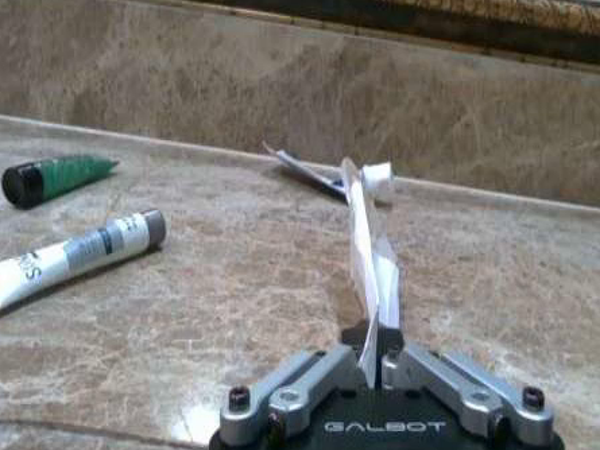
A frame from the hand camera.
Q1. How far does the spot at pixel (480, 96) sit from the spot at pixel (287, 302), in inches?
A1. Taking depth into account, the spot at pixel (287, 302) and the spot at pixel (480, 96) are 13.0 in apart.

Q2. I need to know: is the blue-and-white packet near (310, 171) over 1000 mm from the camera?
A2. No

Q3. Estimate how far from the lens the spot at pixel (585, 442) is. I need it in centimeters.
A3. From the lens, the spot at pixel (585, 442) is about 21.7 cm away.

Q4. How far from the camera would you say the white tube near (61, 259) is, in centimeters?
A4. The white tube near (61, 259) lies at roughly 29.1 cm from the camera.

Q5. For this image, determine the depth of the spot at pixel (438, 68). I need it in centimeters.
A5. The distance from the camera to the spot at pixel (438, 68) is 49.4 cm.

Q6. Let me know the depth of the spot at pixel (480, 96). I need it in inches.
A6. In camera coordinates, the spot at pixel (480, 96) has a depth of 19.5 in.

